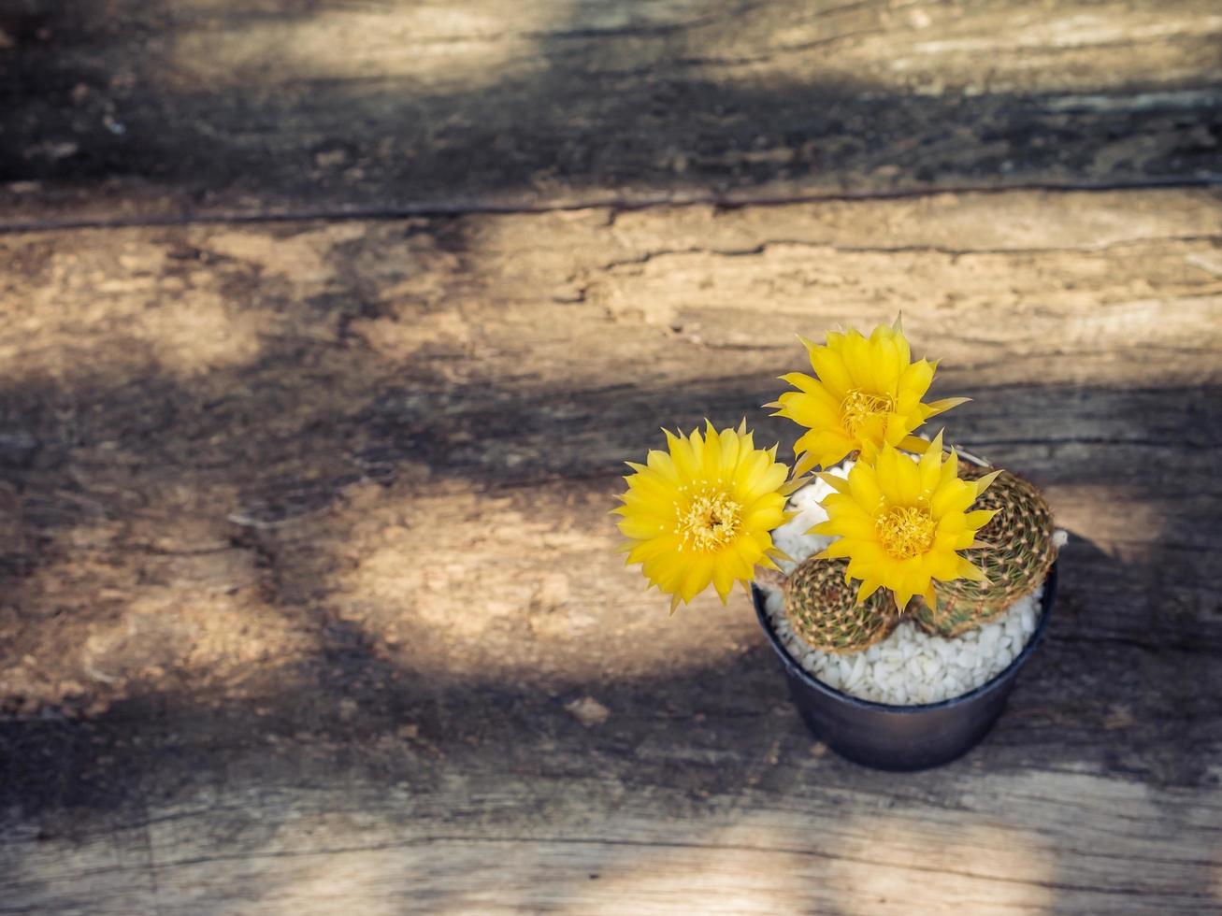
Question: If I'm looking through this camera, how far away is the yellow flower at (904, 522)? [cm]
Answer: roughly 42 cm

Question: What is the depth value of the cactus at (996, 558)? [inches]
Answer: roughly 18 in

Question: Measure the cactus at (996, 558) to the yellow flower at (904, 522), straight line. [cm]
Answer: roughly 4 cm

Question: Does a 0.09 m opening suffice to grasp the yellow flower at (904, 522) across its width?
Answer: yes

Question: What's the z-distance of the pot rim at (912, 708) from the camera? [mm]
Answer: roughly 495 mm

